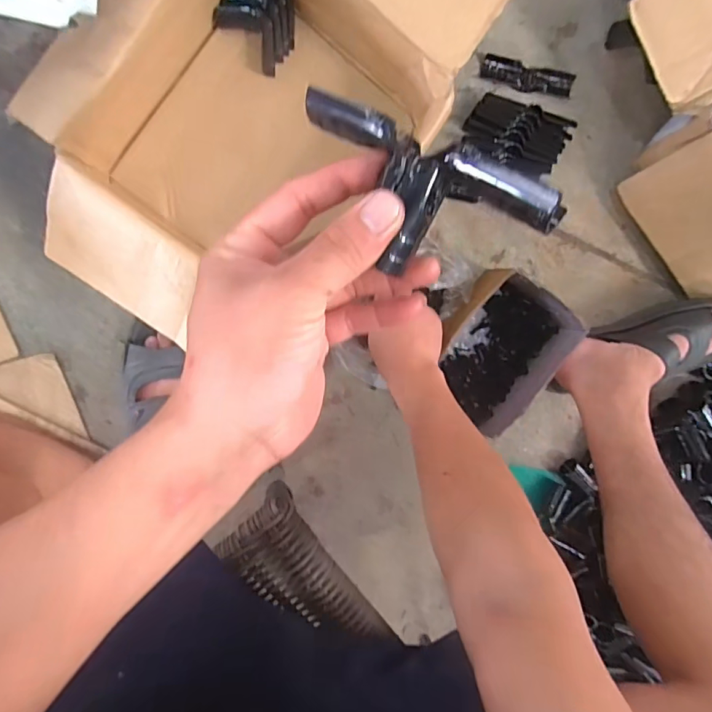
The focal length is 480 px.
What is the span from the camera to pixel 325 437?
2.253ft

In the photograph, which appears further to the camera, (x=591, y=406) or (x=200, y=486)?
(x=591, y=406)

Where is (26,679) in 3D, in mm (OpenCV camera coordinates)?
(-134, 132, 197)

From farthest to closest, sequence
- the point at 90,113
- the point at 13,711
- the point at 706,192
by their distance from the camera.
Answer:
the point at 706,192 → the point at 90,113 → the point at 13,711

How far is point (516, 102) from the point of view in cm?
64.0

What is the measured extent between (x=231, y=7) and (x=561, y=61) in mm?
446

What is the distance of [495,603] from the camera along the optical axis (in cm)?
34.0

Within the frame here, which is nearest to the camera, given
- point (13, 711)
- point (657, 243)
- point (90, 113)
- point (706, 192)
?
point (13, 711)

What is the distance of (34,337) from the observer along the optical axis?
0.616 meters

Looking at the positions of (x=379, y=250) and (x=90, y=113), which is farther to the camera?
(x=90, y=113)

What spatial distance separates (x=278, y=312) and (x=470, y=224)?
0.538 metres

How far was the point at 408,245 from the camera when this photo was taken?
9.07 inches

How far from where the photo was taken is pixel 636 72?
27.27 inches

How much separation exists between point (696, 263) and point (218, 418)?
71.8 cm

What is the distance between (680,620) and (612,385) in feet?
0.853

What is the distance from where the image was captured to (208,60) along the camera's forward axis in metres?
0.604

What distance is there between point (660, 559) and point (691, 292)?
0.406 m

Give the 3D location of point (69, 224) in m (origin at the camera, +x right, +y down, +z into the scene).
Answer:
(-0.309, -0.142, 0.522)

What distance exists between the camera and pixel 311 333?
20.3 centimetres

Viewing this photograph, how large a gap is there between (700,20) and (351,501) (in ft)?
2.454

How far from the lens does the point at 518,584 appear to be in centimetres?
33.8

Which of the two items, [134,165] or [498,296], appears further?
[498,296]

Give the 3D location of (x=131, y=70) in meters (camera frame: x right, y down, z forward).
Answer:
(-0.235, -0.299, 0.506)
